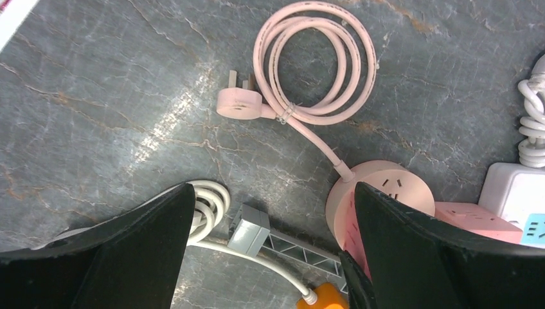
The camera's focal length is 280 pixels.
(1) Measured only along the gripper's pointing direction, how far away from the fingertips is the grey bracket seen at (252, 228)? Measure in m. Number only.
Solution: 0.027
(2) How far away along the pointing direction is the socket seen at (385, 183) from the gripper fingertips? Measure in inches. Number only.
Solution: 2.3
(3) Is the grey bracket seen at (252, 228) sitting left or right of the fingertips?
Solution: left
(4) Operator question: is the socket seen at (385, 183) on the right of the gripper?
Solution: yes
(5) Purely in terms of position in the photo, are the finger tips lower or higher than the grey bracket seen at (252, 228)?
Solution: higher
